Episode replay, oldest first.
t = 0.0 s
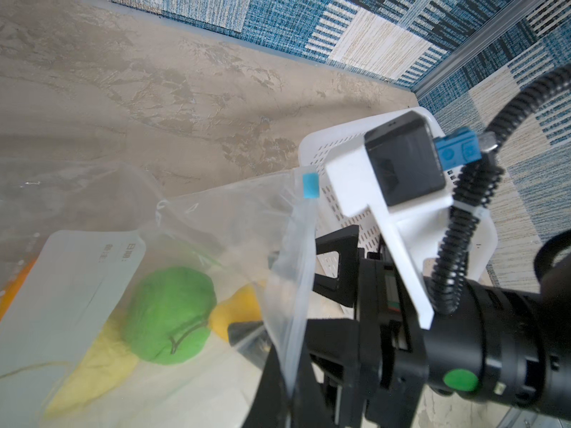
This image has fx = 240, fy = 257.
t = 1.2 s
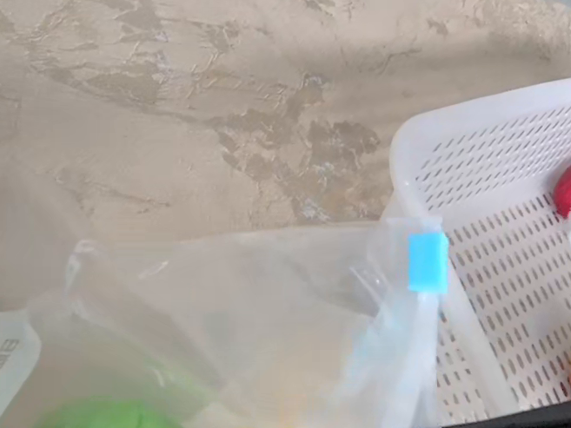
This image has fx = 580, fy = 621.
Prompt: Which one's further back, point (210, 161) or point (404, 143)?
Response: Point (210, 161).

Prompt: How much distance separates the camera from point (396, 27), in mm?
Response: Approx. 501mm.

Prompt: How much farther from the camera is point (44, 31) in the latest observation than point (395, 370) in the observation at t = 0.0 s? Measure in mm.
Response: 264mm.

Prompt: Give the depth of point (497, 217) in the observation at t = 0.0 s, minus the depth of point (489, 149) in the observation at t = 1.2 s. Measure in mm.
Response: 212mm.

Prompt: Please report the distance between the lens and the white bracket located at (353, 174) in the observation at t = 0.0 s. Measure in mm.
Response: Approx. 108mm.

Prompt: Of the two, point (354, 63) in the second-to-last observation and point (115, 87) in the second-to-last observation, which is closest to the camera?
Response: Point (115, 87) in the second-to-last observation.

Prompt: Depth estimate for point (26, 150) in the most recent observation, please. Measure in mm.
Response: Approx. 332mm.

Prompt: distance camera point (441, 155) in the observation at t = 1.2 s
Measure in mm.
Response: Approx. 340mm.

